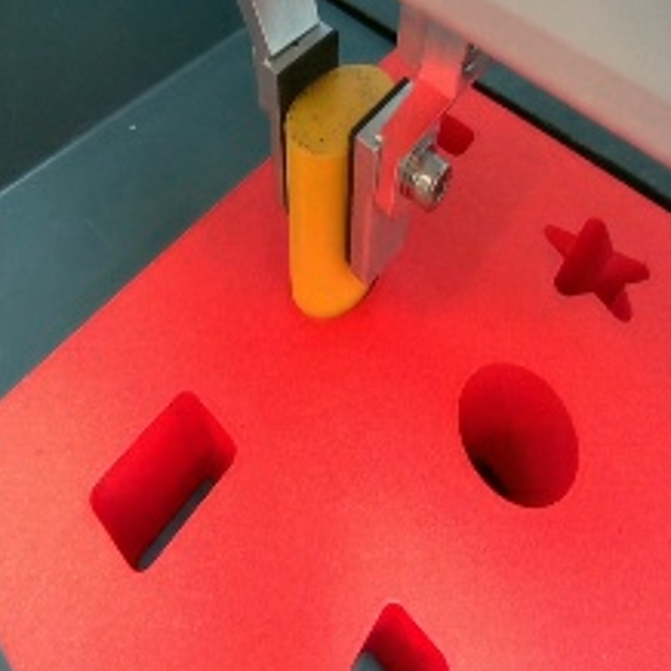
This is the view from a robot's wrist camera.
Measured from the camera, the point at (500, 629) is 120 millimeters away.
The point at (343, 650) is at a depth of 114 millimeters.
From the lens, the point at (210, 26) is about 311 millimeters away.
